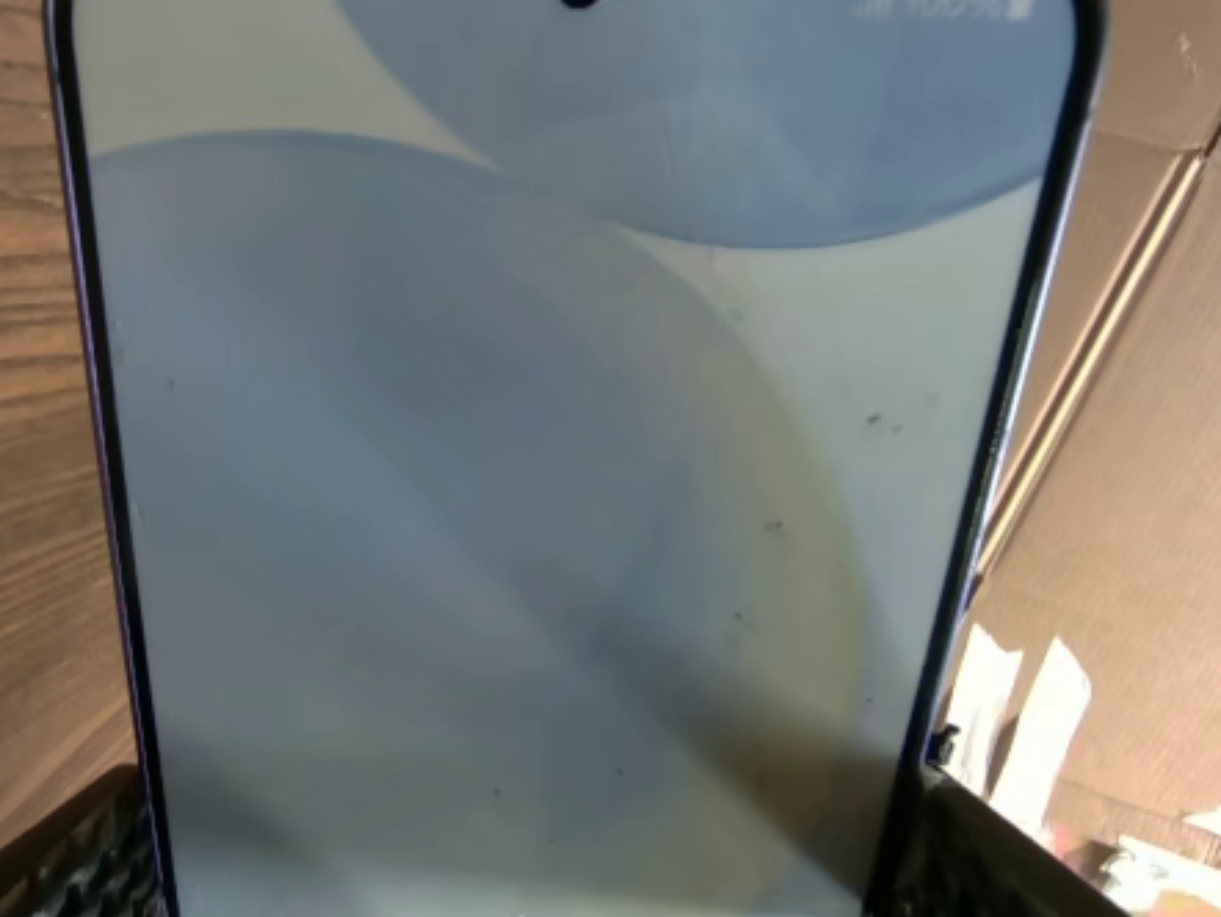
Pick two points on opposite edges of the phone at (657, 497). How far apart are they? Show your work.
True span ≈ 7.1 cm
Opposite edges: (109, 497), (984, 497)
Span in pixels = 984 - 109 = 875 px
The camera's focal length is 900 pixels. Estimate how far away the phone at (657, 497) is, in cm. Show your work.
Distance from the camera = focal length · true span / span in pixels = 900 · 7.1 / 875 = 7.3 cm
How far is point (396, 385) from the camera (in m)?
0.070
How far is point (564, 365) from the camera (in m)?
0.070
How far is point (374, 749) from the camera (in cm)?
8.2
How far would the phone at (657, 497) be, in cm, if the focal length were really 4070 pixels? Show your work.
Distance from the camera = focal length · true span / span in pixels = 4070 · 7.1 / 875 = 33.0 cm
